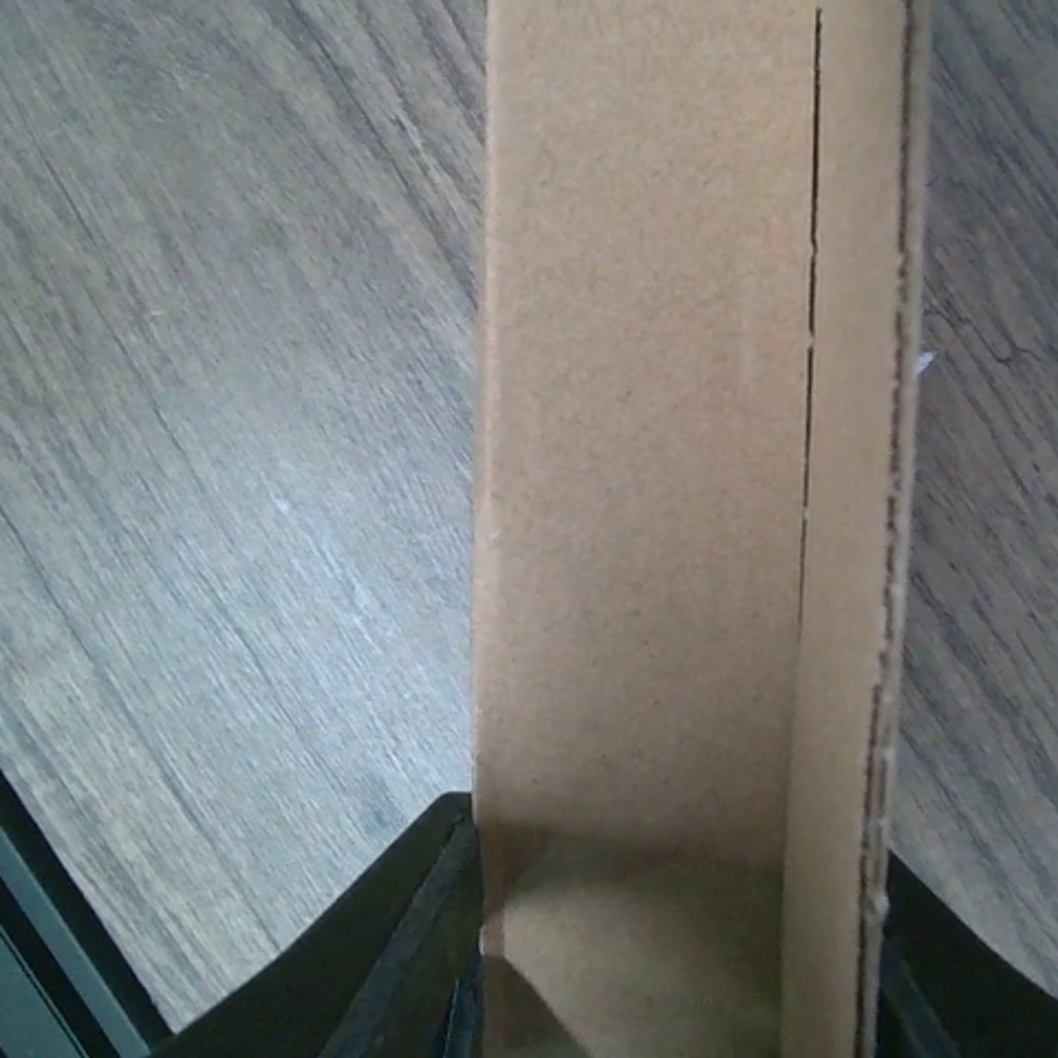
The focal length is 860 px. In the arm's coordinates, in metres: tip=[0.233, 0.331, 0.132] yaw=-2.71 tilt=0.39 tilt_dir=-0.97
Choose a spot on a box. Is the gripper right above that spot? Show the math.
Box: pixel (699, 276)
Spot straight below the gripper: (633, 839)
Error right in the image ≈ 0.007 m
Error up in the image ≈ 0.058 m
Image right, in the arm's axes = (cos(yaw), sin(yaw)) = (cos(-2.71), sin(-2.71)) = (-0.908, -0.418)
Image up, in the arm's axes = (-sin(yaw), cos(yaw)) = (0.418, -0.908)
Move = error right · image right + error up · image up = 0.007 · (-0.908, -0.418) + 0.058 · (0.418, -0.908) = (0.018, -0.056) m
Goal = tip + move = (0.233, 0.331) + (0.018, -0.056) = (0.251, 0.275) m
Length of the move = √(0.018² + (-0.056)²) = 0.059 m
Lined up (within 0.02 m)? 0.059 ≥ 0.02, so no
